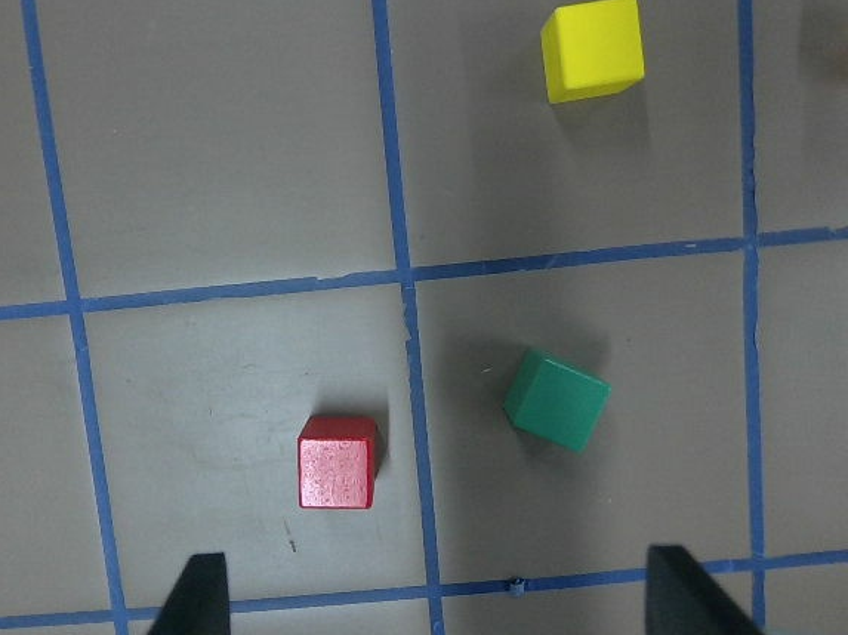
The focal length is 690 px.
<question>Sighting down the gripper, is the small matte red block at x=336, y=444 within 42 mm of that line? Reply YES or NO.</question>
<answer>NO</answer>
<question>Give the along-axis distance from the fingertip plane to the yellow cube at x=592, y=52. Use millimetres. Just the number.</question>
<answer>281</answer>
<question>Determine if the end effector, advanced 440 mm along its pointing direction, would still be short of the green cube at x=554, y=400. Reply YES or NO.</question>
<answer>NO</answer>
<question>To get my fingers lined up with the green cube at x=554, y=400, which way and how far do I move sideways (millimetres)?</question>
<answer>right: 99</answer>
<question>Is the yellow cube at x=592, y=52 on the left or right of the gripper as seen in the photo?</question>
<answer>right</answer>
